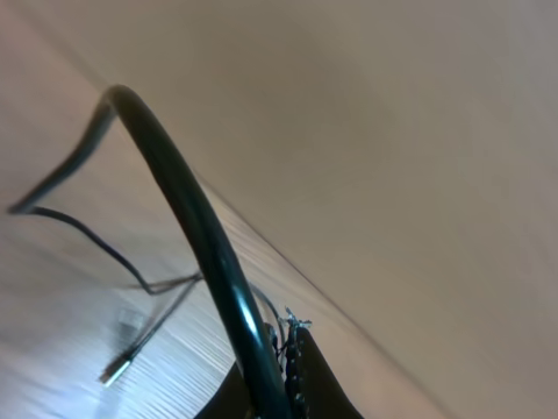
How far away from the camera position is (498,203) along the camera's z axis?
300 millimetres

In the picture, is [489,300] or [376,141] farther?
[489,300]

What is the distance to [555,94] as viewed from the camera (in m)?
0.229

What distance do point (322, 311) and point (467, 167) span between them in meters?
0.312

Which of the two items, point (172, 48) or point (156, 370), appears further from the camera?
point (156, 370)

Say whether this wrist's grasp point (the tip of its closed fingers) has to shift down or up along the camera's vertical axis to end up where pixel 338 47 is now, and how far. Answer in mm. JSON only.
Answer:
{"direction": "up", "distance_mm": 155}

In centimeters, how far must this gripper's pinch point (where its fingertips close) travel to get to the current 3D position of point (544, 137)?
25.0

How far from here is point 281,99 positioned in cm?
34.2

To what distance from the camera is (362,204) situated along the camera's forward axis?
380mm

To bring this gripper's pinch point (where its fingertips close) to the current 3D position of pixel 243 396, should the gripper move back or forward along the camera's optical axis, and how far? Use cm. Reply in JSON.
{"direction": "back", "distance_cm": 3.4}

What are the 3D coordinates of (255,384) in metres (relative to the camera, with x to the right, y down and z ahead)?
(-0.004, 0.030, 0.065)

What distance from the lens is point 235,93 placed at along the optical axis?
366mm

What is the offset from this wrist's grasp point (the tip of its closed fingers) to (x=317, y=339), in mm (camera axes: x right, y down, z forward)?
(52, 144, 421)

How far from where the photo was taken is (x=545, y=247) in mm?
304

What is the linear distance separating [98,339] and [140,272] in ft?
0.253

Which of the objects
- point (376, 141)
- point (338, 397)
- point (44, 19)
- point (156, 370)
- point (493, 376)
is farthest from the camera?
point (493, 376)

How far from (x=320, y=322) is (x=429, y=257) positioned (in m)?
0.204

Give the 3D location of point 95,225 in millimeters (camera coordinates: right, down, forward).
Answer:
(-197, 17, 411)

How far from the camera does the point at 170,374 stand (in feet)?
1.335

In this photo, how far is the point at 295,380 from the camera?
0.066 meters

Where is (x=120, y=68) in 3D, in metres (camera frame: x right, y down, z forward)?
(-0.179, -0.160, 0.429)

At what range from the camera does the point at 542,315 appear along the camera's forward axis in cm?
35.7

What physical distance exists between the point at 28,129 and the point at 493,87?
1.433 feet

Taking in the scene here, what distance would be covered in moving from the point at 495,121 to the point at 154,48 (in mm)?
319

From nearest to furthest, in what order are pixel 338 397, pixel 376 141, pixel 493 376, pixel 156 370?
pixel 338 397, pixel 376 141, pixel 156 370, pixel 493 376

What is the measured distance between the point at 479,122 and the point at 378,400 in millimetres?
437

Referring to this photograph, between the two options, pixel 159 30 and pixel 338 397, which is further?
pixel 159 30
